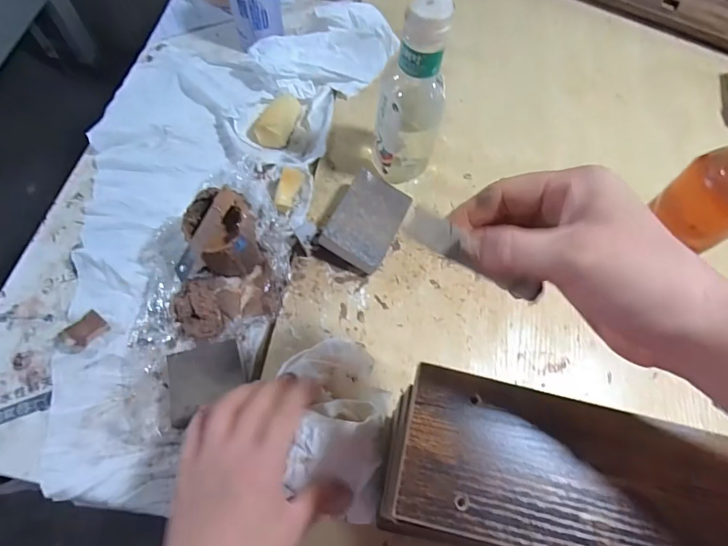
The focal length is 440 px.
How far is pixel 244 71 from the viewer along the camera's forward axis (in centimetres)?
60.3

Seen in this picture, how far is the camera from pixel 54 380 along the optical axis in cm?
43.0

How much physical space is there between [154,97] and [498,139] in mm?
448

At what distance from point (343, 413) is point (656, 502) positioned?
0.712ft

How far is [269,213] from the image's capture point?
19.82 inches

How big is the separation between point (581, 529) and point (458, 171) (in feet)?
1.313

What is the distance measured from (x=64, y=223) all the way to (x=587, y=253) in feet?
1.775

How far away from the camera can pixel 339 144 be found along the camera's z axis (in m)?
0.548

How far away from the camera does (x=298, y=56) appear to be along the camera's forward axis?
0.570 metres

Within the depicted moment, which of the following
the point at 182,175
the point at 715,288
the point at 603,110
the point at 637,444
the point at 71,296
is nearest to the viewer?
the point at 715,288

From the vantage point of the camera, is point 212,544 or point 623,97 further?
point 623,97

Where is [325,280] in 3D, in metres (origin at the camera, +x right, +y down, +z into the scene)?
(-0.041, 0.008, 0.473)

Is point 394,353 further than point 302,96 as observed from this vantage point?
No

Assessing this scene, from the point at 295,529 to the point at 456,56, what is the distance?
609mm

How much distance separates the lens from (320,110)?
22.59 inches

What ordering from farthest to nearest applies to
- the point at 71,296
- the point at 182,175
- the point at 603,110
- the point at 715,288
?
the point at 603,110 > the point at 182,175 > the point at 71,296 > the point at 715,288

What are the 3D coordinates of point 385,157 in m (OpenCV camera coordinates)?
(0.025, -0.130, 0.495)

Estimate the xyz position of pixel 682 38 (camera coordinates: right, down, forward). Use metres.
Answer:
(0.470, -0.346, 0.649)

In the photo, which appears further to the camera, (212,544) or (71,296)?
(71,296)

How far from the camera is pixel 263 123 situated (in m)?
0.531

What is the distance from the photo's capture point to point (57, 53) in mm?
1568

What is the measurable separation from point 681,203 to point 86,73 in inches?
76.71

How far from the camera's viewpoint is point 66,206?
0.512 m
